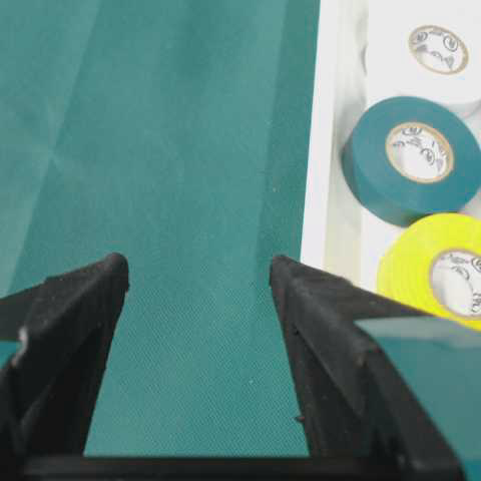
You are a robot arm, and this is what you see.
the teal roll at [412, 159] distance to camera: 0.35 m
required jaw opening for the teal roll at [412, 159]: 0.07 m
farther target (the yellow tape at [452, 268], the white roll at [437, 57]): the white roll
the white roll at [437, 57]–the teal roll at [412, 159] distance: 0.08 m
